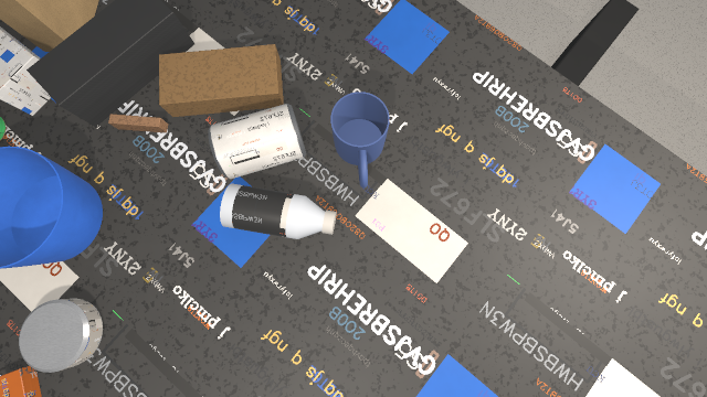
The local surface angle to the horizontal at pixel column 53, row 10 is 90°.
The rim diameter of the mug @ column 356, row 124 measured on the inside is 6.8 cm.
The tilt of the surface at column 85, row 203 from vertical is 8°.
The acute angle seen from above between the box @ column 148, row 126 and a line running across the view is 5°.
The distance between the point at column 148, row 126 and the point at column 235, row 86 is 13.4 cm.
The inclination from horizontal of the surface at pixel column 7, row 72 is 1°.
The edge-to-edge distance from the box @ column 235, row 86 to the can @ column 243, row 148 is 1.9 cm.
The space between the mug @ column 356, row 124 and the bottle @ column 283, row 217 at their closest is 4.6 cm.
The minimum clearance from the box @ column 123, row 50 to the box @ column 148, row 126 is 1.6 cm.
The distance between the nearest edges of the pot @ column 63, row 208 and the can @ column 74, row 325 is 4.7 cm.
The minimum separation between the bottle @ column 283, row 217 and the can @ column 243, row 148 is 0.8 cm.
